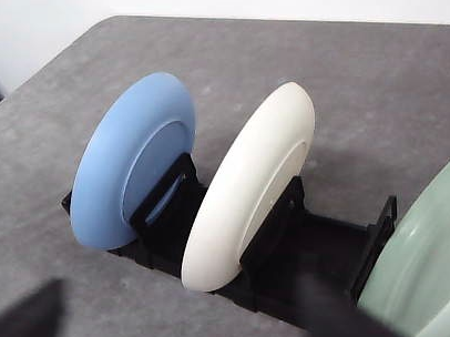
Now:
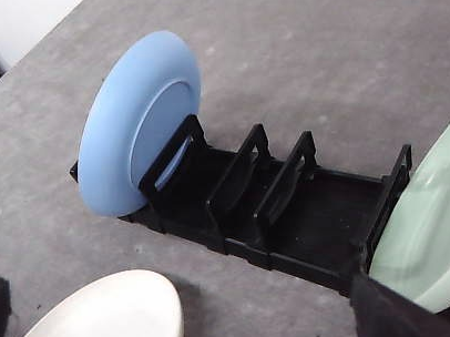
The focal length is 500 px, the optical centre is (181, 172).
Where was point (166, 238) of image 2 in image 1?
[154, 274]
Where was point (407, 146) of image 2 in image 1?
[392, 198]
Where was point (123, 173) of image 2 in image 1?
[115, 208]
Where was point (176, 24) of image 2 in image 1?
[174, 63]
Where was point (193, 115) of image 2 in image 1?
[186, 153]
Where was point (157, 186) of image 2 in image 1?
[148, 222]
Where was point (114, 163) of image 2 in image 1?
[107, 197]
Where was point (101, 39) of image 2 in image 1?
[100, 72]
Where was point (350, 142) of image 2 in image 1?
[339, 188]
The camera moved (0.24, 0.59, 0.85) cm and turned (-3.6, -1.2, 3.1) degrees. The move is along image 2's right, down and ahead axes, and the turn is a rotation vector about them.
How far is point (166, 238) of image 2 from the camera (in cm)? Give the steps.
Same point in image 1: (154, 274)
Lens distortion: small
With the camera's turn undone = (154, 274) rotated by (3.6, 1.2, -3.1) degrees = (169, 243)
Disparity in y = 243 - 238 = 5 px, too small to triangulate
Depth ≈ 53.7 cm
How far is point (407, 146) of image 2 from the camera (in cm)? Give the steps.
Same point in image 1: (392, 198)
Lens distortion: small
With the camera's turn undone = (392, 198) rotated by (3.6, 1.2, -3.1) degrees = (405, 155)
Disparity in y = 155 - 146 = 9 px, too small to triangulate
Depth ≈ 41.0 cm
